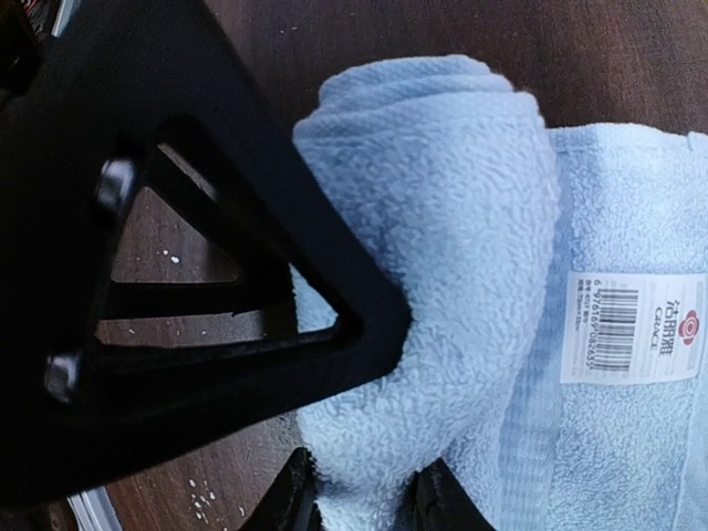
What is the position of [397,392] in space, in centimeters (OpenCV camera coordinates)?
(0.8, 2.7, 7.4)

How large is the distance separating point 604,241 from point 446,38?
0.279 feet

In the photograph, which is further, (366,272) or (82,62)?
(366,272)

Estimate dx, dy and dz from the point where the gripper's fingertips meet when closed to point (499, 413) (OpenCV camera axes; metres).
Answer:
(0.040, -0.010, 0.009)

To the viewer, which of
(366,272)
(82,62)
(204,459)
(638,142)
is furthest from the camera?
(204,459)

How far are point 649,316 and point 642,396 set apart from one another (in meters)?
0.026

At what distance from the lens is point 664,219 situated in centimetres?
8.7

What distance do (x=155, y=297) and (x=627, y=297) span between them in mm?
146

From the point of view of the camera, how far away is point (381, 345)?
7.1cm

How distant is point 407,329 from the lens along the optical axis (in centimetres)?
7.6

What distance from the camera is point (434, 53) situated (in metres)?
0.114

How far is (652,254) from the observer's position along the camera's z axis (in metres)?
0.089

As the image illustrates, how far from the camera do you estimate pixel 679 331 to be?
0.282 ft

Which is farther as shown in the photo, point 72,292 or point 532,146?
point 532,146

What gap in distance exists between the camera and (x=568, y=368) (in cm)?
9.9

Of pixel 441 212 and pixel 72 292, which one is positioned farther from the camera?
pixel 441 212

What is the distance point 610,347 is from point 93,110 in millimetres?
128

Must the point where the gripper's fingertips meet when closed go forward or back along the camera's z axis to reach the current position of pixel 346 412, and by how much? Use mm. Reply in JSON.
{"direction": "back", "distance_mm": 18}

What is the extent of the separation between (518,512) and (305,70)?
0.180m

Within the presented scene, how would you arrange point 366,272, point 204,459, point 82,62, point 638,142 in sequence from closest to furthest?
point 82,62
point 366,272
point 638,142
point 204,459

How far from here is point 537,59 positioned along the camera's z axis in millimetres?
103

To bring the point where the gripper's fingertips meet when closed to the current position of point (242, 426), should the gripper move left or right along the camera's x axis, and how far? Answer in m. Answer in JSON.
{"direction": "left", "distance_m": 0.019}

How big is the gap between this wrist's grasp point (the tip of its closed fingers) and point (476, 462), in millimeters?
33

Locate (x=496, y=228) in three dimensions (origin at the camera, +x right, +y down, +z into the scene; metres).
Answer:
(0.029, -0.007, 0.075)

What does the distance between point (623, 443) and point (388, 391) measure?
8.8 cm

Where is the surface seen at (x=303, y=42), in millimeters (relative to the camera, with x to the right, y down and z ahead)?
(-22, -87, 129)

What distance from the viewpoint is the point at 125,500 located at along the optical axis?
0.184 meters
